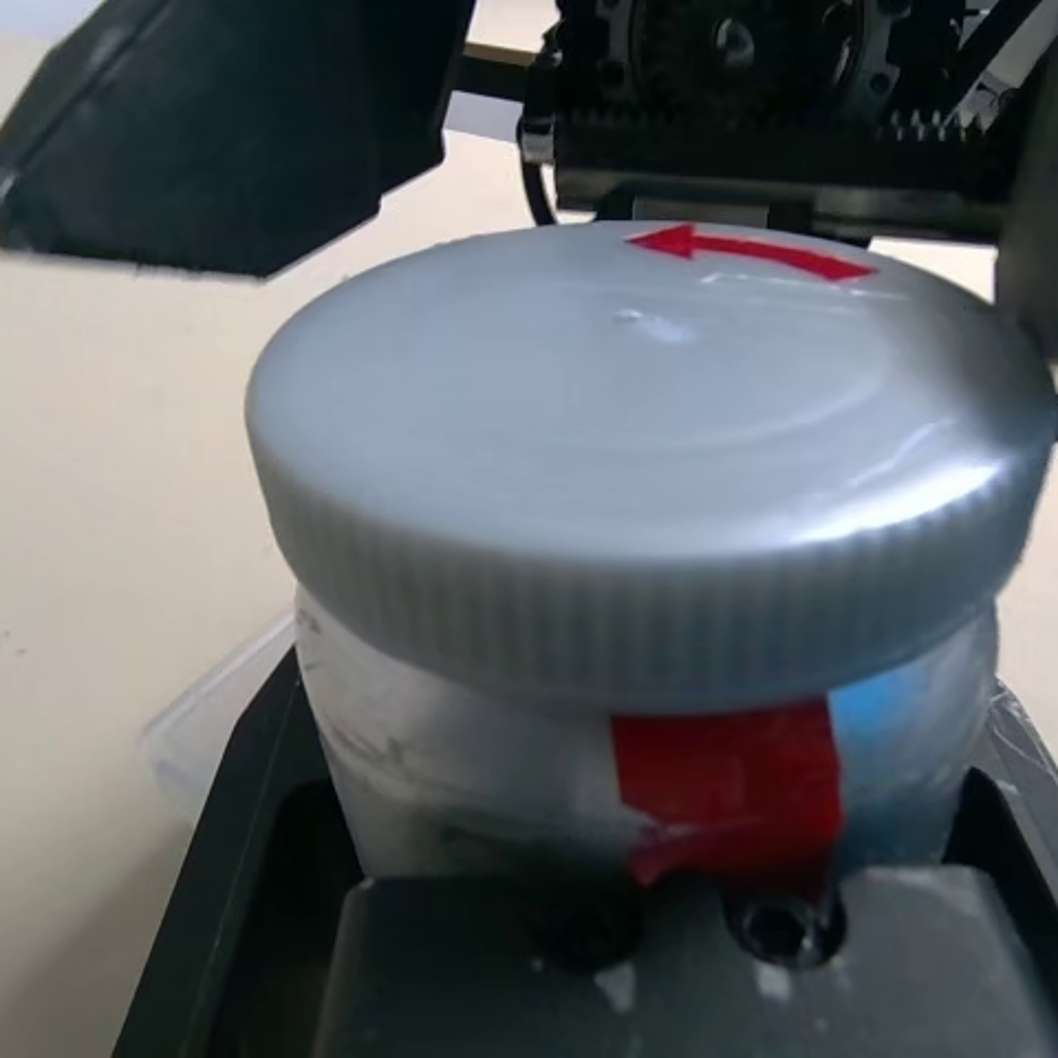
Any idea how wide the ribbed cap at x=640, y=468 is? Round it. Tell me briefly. About 6 cm, judging by the image.
